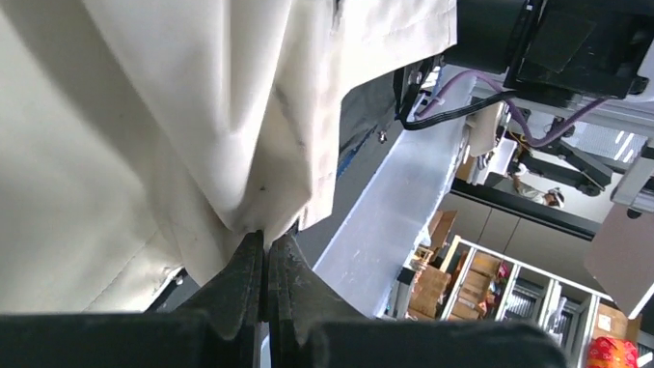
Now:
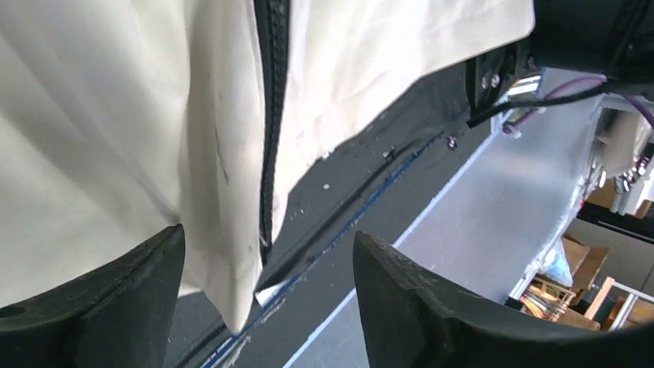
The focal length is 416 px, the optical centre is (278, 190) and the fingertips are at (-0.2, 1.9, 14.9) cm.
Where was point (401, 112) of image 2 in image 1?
[346, 110]
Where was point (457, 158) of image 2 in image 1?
[383, 151]
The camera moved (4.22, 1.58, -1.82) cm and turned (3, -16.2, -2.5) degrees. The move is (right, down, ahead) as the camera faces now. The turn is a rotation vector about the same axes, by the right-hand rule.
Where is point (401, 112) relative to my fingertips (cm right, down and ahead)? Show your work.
Match in image 1: (346, 110)
Lens distortion: small
Without the rotation = (346, 110) rotated by (-3, 16.2, 2.5) degrees = (478, 132)
Parallax in x = 478 - 401 = 77 px
Pixels from centre = 478 - 278 = 200 px
Depth = (focal length * move right - pixels from centre * move ahead) / parallax = (416 * 4.22 - 200 * (-1.82)) / 77 = (1755.52 - (-364)) / 77 = 2119.52 / 77 = 27.5 cm
Right of the camera = (x - centre x) * depth / focal length = (401 - 278) * 27.5 / 416 = 8.1 cm
Down from the camera = (y - centre y) * depth / focal length = (112 - 190) * 27.5 / 416 = -5.2 cm
From the fingertips = (right, down, depth) - fingertips = (8.1, -5.2, 27.5) - (-0.2, 1.9, 14.9) = (8.3, -7.1, 12.6) cm
Between the fingers? no
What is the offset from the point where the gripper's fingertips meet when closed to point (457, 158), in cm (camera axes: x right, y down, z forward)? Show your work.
Match in image 1: (383, 151)
Lens distortion: small
Without the rotation = (383, 151) rotated by (-3, 16.2, 2.5) degrees = (522, 178)
Parallax in x = 522 - 457 = 65 px
Pixels from centre = 522 - 278 = 244 px
Depth = (focal length * move right - pixels from centre * move ahead) / parallax = (416 * 4.22 - 244 * (-1.82)) / 65 = (1755.52 - (-444.08)) / 65 = 2199.6 / 65 = 33.8 cm
Right of the camera ≈ 14.7 cm
Down from the camera ≈ -2.6 cm
From the fingertips = (right, down, depth) - fingertips = (14.7, -2.6, 33.8) - (-0.2, 1.9, 14.9) = (14.9, -4.5, 18.9) cm
Between the fingers? no
